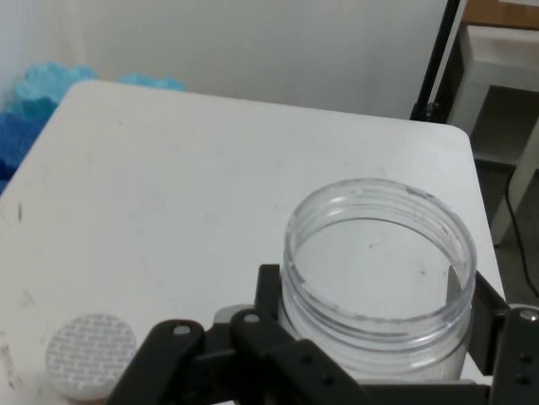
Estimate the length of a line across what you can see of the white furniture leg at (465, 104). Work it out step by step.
Real span ≈ 6.0 cm
Edge pixels: (454, 100), (480, 110)
Apparent span = sqrt((480 - 454)^2 + (110 - 100)^2) = 28 px
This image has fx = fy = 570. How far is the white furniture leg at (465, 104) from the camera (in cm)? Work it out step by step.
Depth = focal length * real span / apparent span = 570 * 6.0 / 28 = 122.1 cm
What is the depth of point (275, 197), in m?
0.727
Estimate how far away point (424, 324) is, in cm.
15.8
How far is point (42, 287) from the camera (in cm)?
60.5
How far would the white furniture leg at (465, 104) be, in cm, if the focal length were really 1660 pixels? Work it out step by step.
Depth = focal length * real span / apparent span = 1660 * 6.0 / 28 = 355.7 cm
